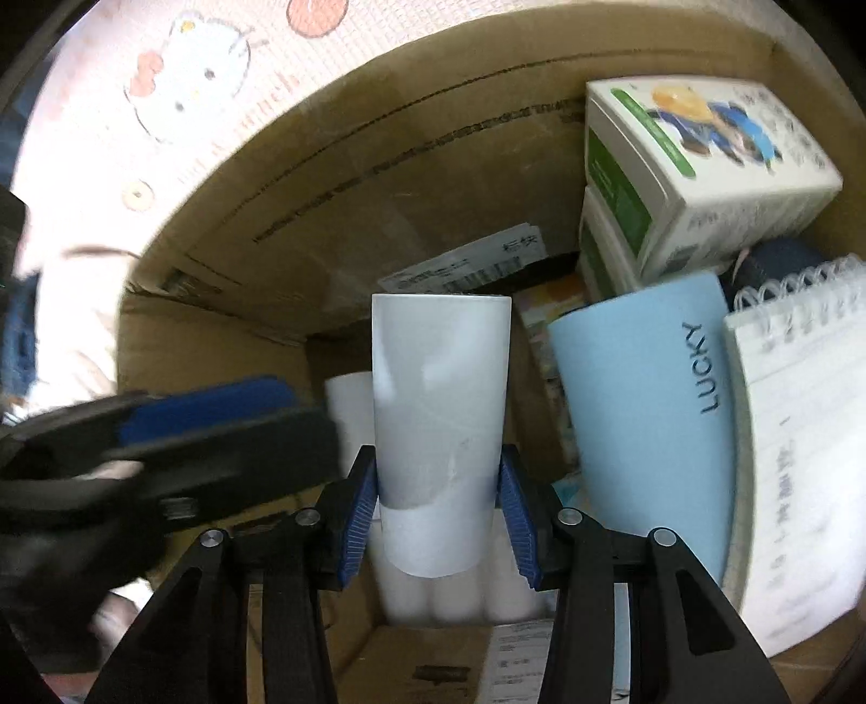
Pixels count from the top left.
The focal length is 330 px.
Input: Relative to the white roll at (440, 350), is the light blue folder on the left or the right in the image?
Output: right
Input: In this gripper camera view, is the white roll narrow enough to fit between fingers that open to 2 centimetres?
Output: No.
